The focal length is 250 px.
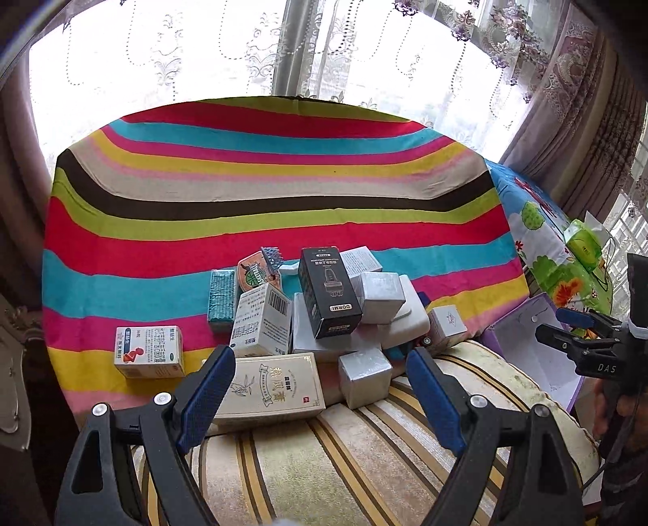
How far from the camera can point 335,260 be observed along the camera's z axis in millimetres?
247

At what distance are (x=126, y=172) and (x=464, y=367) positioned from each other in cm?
59.1

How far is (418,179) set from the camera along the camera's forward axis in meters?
0.562

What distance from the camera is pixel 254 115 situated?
494 millimetres

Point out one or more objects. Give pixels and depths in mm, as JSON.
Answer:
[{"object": "cream tea-print carton", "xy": [269, 386], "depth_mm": 181}, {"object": "rainbow-striped cloth", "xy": [263, 194], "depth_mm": 428}]

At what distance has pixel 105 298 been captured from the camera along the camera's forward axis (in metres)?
0.217

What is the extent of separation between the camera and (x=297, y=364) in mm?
197

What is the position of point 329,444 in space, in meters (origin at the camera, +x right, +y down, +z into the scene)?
(0.008, 0.131, 0.168)

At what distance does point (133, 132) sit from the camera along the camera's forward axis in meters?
0.351

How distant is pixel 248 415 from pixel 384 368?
12.0 centimetres

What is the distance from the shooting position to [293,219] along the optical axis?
39.6cm

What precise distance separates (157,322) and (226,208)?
8.81 inches

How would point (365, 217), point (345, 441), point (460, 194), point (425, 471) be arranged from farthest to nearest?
point (460, 194)
point (365, 217)
point (345, 441)
point (425, 471)

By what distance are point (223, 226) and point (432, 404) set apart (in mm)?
362

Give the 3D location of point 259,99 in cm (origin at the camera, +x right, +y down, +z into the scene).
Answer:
(-14.6, -44.0, 47.9)

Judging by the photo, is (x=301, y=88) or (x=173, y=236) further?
(x=301, y=88)

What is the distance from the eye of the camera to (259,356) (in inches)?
8.26
